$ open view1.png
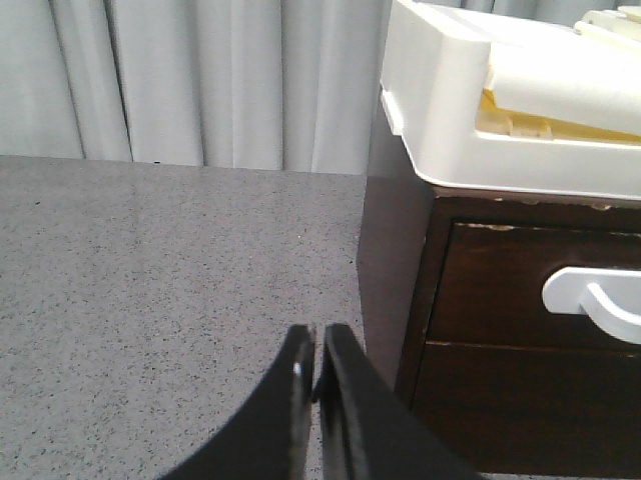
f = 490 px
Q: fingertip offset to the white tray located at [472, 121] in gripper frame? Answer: Right: 7.7 cm; up: 3.2 cm; forward: 14.8 cm.
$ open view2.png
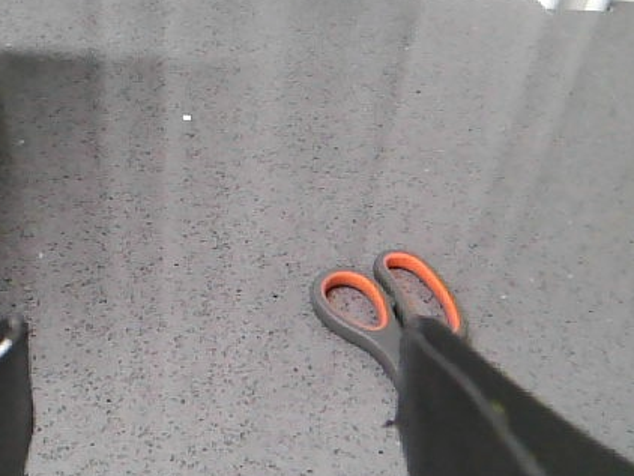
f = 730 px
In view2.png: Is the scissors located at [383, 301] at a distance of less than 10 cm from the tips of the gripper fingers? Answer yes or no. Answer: No.
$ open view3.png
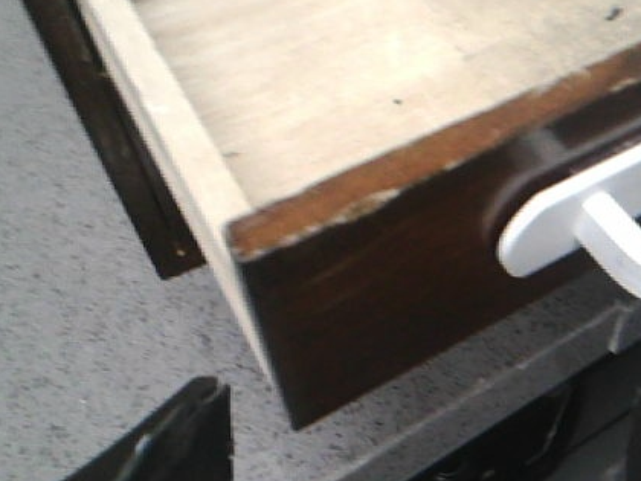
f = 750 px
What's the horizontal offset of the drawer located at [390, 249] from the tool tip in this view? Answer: Left: 0.8 cm.
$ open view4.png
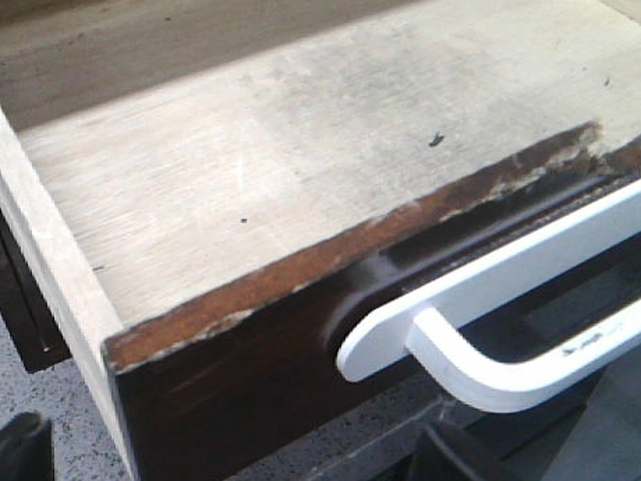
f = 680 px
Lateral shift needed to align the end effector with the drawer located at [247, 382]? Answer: Right: 0.4 cm.
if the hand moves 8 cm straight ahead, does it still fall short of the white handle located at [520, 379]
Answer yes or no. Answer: No.
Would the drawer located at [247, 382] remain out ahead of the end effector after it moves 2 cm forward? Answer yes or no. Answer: Yes.
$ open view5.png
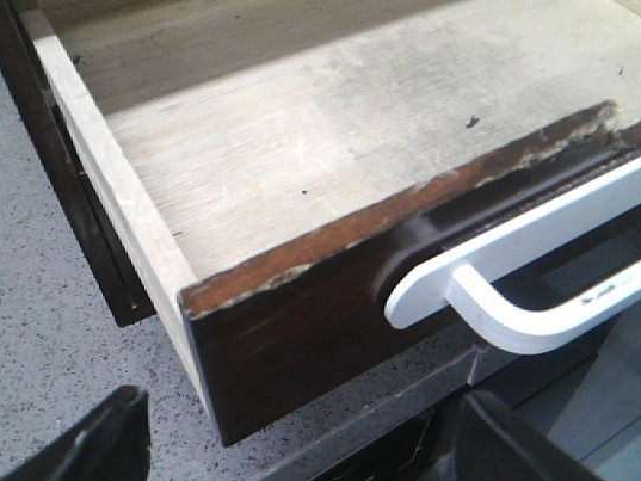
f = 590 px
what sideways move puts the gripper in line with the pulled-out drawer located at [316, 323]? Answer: Right: 0.4 cm.
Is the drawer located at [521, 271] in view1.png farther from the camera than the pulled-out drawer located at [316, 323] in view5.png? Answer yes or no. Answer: Yes.
